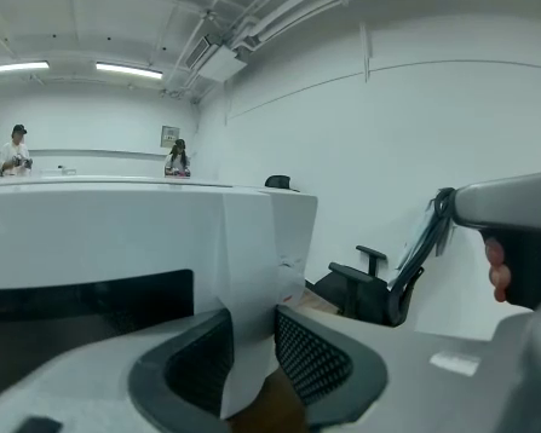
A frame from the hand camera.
Need depth of the surface at (327, 224) from the camera. I need it in cm. Number only.
174
depth check: the surface at (239, 133) beyond the surface at (259, 109)?
yes
Between the surface at (115, 73) and the surface at (360, 178), what's closest to the camera?
surface at (360, 178)
The surface at (259, 109) from the surface at (115, 73), distance, in cm? Number only.
346
Distance of the surface at (249, 139) from the lens, in cm? Number only.
265
What is the depth value of the surface at (354, 215), in cm? Number only.
154
